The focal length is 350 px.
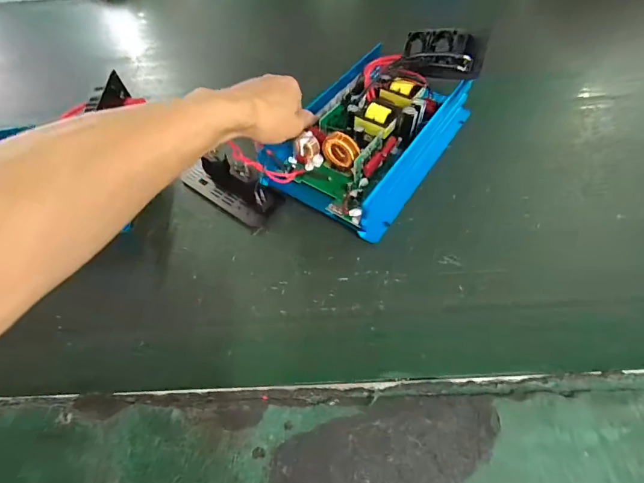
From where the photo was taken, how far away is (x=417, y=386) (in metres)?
0.301

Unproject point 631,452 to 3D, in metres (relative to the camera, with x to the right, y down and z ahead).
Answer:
(0.232, 0.158, 0.265)

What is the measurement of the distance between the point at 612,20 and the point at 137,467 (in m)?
1.167

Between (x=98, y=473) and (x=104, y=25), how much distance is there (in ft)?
3.165

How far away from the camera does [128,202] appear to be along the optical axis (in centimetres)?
22.6

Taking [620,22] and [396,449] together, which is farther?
[620,22]

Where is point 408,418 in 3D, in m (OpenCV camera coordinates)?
(0.070, 0.143, 0.285)

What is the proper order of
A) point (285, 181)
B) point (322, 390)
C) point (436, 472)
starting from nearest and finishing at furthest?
point (436, 472)
point (322, 390)
point (285, 181)

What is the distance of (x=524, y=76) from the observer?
97.6 centimetres

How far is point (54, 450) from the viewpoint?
0.946 ft

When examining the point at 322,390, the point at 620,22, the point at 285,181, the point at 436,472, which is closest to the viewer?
the point at 436,472

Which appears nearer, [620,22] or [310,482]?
[310,482]

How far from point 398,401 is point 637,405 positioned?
7.32 inches

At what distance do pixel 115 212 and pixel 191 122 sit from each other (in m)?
0.089

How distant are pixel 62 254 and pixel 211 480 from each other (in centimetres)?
20.3

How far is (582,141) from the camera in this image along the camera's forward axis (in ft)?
1.482

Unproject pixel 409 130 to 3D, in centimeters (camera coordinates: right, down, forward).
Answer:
(10.4, -13.1, 41.6)

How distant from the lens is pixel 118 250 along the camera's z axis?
418 mm

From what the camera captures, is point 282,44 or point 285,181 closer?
point 285,181

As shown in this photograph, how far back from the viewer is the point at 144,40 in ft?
2.972

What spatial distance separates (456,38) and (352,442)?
0.438 metres

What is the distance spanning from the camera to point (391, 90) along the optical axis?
44.4cm

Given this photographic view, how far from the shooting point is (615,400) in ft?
0.926
